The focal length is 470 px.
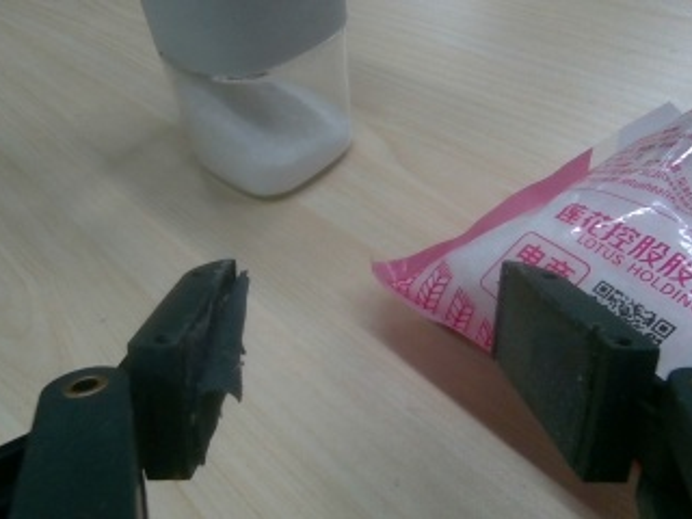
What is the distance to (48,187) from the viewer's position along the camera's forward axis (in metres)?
0.259

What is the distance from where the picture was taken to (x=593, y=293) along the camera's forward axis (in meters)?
0.136

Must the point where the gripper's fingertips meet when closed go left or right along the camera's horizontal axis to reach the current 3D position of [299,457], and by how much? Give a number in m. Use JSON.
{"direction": "left", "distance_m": 0.019}

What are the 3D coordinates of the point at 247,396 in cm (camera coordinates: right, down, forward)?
(-3.6, 5.1, 17.2)

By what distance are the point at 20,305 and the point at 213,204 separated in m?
0.100

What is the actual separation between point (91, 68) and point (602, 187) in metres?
0.352

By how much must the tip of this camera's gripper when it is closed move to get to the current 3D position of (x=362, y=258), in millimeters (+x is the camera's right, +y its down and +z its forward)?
(4, -7, 96)

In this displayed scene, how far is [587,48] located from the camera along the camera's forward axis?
12.04 inches

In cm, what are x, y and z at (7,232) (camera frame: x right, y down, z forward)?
(-17.8, -1.4, 23.8)

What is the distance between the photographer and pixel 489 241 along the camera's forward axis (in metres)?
0.161

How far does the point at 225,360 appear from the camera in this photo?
0.079 metres

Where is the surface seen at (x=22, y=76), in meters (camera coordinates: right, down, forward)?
(-0.247, -0.140, 0.344)

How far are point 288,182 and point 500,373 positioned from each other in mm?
128

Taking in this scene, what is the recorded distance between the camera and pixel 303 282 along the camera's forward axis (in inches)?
7.97

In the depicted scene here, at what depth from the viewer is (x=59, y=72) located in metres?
0.344

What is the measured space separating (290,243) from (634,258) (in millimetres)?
135

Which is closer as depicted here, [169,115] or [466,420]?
[466,420]

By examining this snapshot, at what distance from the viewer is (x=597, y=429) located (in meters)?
0.070

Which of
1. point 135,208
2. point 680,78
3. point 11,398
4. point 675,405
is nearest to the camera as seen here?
point 675,405

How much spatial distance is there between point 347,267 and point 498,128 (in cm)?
12.4

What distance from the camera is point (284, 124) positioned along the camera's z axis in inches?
8.40

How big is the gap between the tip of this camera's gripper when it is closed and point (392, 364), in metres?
0.073

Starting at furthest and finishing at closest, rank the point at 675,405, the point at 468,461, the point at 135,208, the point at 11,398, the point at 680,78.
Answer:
the point at 680,78 > the point at 135,208 > the point at 11,398 > the point at 468,461 > the point at 675,405

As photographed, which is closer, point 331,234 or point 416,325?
point 416,325

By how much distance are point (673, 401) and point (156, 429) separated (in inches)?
2.79

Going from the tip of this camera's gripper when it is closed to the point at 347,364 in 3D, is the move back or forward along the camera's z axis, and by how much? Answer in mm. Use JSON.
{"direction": "forward", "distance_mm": 65}

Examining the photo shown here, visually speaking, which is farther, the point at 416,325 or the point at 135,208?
the point at 135,208
